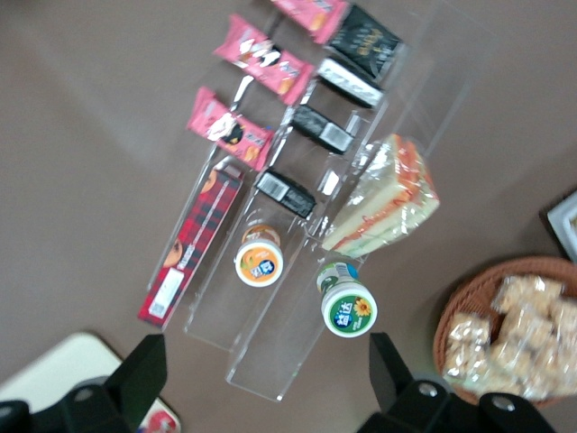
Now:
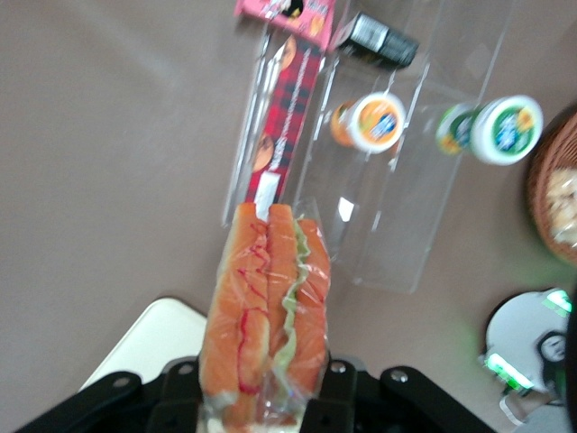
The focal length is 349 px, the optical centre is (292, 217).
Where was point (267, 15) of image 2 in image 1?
[209, 137]
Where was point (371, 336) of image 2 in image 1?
[266, 412]
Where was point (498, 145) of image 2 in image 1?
[335, 321]
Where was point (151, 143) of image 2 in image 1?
[104, 206]
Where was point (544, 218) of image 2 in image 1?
[441, 355]
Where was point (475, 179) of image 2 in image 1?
[390, 301]
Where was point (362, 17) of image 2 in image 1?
[268, 174]
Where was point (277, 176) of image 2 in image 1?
[182, 274]
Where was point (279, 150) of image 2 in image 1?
[188, 254]
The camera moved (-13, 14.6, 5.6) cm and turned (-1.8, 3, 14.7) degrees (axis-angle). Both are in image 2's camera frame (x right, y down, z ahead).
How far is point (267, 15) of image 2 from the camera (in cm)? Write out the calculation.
Same point in image 1: (209, 137)
Lens distortion: small
With the camera's turn undone = (209, 137) rotated by (1.8, -3, -14.7) degrees = (169, 151)
Parallax in y = 151 - 15 = 136 px
Pixels from centre = 151 - 217 = -66 px
Depth = (focal length × move down - pixels from centre × move ahead) / parallax = (349 × 14.6 - (-66) × 5.6) / 136 = (5095.4 - (-369.6)) / 136 = 5465 / 136 = 40.2 cm
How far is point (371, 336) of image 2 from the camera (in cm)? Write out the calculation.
Same point in image 1: (266, 412)
Lens distortion: small
With the camera's turn undone = (266, 412) rotated by (1.8, -3, -14.7) degrees = (297, 401)
Parallax in x = 297 - 371 = -74 px
Pixels from centre = 297 - 292 = 5 px
Depth = (focal length × move right - pixels from centre × move ahead) / parallax = (349 × (-13) - 5 × 5.6) / (-74) = (-4537 - 28) / (-74) = -4565 / (-74) = 61.7 cm
